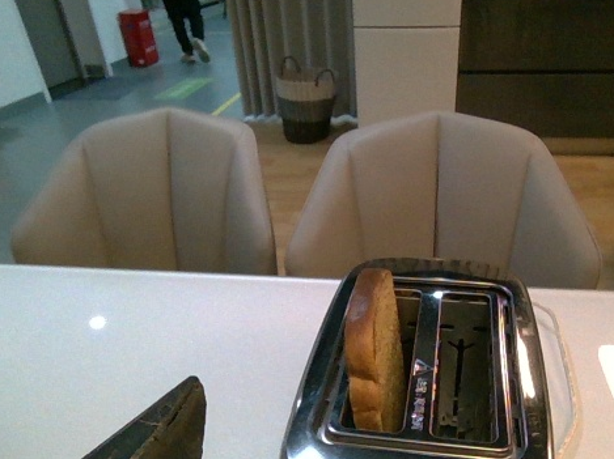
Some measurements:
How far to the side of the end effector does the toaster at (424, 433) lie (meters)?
Right by 0.019 m.
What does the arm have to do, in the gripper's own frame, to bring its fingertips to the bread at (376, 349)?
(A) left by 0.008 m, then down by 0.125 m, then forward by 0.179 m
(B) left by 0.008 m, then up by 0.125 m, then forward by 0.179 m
(A) left by 0.008 m, then down by 0.125 m, then forward by 0.179 m
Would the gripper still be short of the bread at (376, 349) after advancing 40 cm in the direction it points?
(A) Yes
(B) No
(B) No
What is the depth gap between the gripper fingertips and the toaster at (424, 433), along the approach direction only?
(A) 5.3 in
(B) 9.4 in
(A) 5.3 in
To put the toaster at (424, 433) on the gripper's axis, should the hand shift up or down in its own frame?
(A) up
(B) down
(B) down
